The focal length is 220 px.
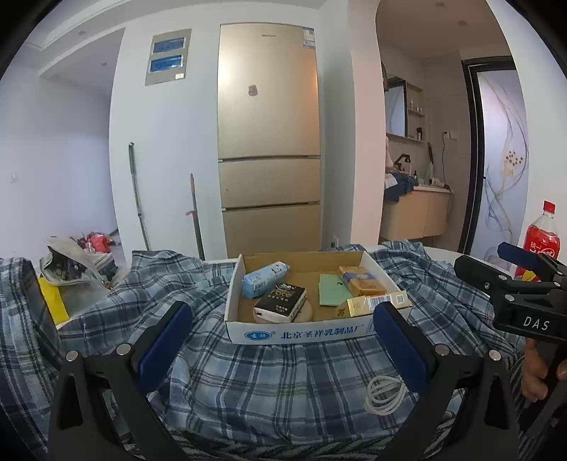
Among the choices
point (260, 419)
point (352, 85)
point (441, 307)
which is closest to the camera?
point (260, 419)

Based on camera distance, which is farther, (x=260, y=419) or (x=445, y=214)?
(x=445, y=214)

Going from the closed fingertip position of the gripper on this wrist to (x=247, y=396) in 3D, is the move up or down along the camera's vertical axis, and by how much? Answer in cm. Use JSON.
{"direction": "down", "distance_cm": 12.1}

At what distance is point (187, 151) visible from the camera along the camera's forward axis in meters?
1.352

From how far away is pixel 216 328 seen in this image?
0.265 m

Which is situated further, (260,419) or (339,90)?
(339,90)

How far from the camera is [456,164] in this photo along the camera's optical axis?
1.452 m

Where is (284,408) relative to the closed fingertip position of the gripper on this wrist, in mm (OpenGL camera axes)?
(1, -125, -30)

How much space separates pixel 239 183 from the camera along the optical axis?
1035mm

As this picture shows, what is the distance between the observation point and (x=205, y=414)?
0.142 m

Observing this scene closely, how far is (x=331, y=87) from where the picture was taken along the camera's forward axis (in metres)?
1.294

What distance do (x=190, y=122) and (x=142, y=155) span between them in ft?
1.403

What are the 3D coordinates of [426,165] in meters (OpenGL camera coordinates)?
(1.461, 0.749, -1.778)

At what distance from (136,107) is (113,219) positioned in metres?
2.423

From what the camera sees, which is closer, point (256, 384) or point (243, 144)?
point (256, 384)

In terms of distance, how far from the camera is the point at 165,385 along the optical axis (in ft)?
0.542

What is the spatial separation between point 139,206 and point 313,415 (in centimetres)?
171.3

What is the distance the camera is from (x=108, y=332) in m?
0.191

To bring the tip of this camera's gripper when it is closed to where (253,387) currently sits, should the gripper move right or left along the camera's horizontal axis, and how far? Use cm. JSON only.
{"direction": "left", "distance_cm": 3.0}

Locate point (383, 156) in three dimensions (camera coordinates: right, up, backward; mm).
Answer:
(641, 528, -1223)

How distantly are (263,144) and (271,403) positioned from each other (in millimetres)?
1035

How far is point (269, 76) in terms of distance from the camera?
2.848 ft

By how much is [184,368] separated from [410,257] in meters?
0.420

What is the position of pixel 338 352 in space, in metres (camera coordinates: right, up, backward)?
(0.066, -0.136, -0.232)

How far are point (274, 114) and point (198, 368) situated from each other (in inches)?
41.99

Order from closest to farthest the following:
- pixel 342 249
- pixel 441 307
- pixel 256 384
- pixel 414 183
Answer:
1. pixel 256 384
2. pixel 441 307
3. pixel 342 249
4. pixel 414 183

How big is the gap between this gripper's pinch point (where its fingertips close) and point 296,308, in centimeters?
14.5
